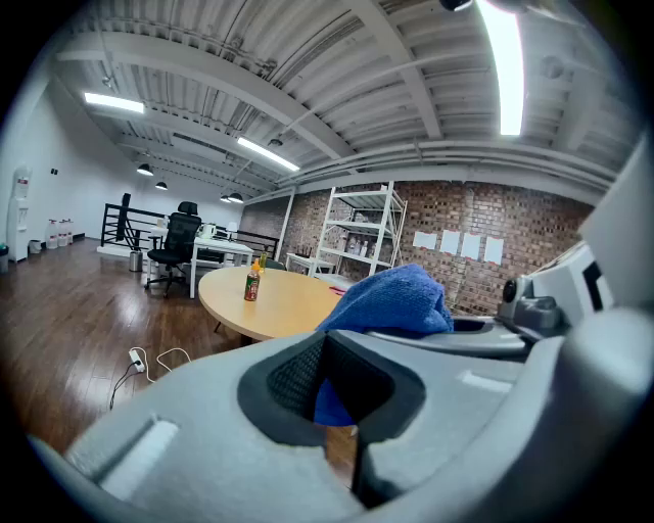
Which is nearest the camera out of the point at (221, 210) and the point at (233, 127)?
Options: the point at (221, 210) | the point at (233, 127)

the point at (233, 127)

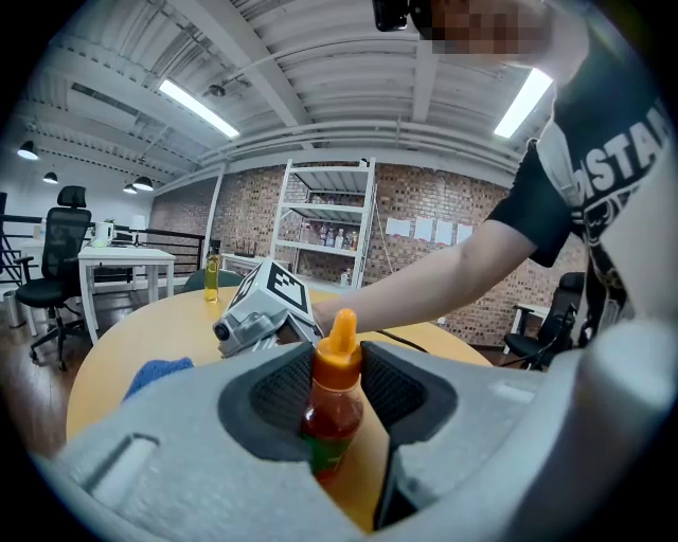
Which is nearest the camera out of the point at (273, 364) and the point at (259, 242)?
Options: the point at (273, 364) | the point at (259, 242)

the point at (273, 364)

